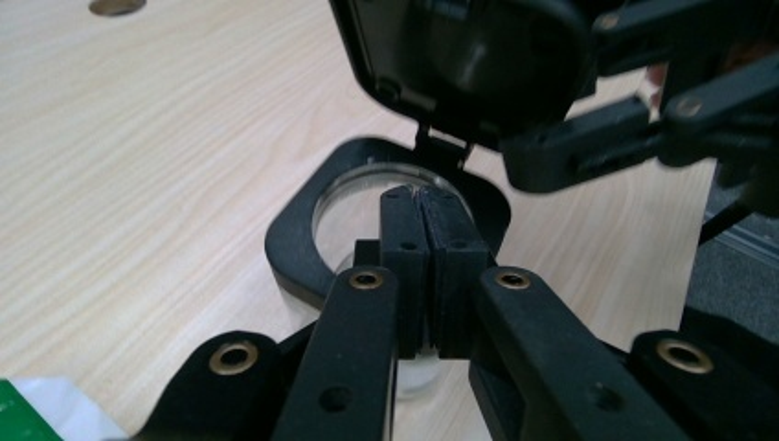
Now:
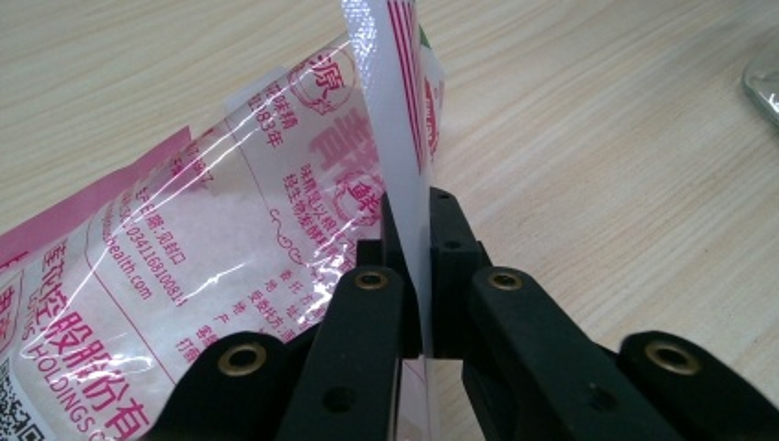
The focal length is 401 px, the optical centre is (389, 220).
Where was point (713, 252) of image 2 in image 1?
out of view
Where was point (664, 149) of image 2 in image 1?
hidden
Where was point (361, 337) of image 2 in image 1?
on the gripper
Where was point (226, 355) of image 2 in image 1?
on the gripper
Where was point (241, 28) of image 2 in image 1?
out of view
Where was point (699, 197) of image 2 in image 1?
hidden
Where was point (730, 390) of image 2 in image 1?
on the gripper
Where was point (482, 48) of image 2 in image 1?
[87, 290]
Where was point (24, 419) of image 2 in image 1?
out of view
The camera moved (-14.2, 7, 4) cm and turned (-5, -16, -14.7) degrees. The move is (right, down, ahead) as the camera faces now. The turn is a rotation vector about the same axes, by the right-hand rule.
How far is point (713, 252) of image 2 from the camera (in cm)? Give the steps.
In image 1: out of view, so can't triangulate
Depth ≈ 14.0 cm
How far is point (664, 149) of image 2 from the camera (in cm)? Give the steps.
In image 1: hidden, so can't triangulate
Depth ≈ 16.4 cm
